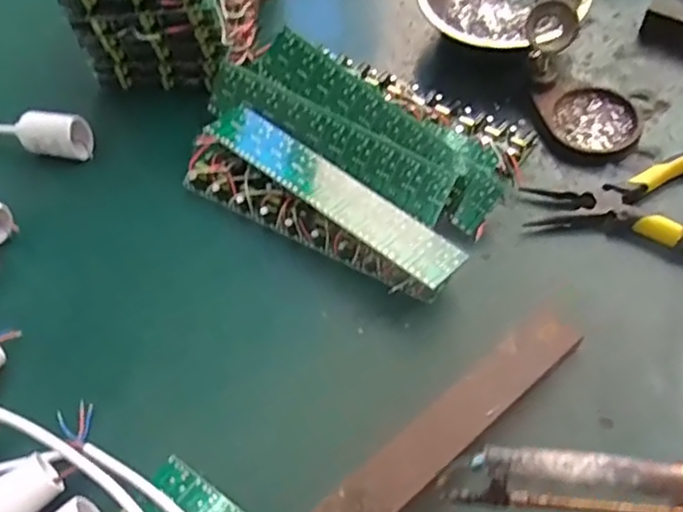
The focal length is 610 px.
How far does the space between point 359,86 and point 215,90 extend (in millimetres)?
113

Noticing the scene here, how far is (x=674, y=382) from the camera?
33.6 cm

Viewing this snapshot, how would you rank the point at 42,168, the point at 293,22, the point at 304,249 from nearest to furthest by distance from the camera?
1. the point at 304,249
2. the point at 42,168
3. the point at 293,22

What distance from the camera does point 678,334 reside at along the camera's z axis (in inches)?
13.78

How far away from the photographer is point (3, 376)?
378 mm

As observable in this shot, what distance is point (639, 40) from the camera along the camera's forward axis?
48.4 centimetres

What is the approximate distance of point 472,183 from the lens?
399 millimetres

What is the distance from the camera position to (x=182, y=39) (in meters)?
0.470

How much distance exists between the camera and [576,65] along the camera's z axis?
48.4 centimetres

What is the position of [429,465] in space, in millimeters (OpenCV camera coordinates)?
(46, 109, 306)

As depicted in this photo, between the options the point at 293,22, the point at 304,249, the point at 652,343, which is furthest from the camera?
the point at 293,22

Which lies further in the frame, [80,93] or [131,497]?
[80,93]

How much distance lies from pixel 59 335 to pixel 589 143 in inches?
14.93

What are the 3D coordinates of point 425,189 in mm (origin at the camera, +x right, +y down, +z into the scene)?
(55, -41, 397)

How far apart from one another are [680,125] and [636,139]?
3.4 centimetres

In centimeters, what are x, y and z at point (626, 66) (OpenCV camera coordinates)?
(21.8, -14.2, 47.1)

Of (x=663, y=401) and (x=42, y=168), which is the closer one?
(x=663, y=401)

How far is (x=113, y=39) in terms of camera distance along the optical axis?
1.542 feet

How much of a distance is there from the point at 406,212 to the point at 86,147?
24.1cm

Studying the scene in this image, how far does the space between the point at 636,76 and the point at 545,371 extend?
0.264m

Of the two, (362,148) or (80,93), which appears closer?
(362,148)

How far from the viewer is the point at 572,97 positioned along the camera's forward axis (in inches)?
17.89

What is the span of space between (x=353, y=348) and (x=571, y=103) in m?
0.246
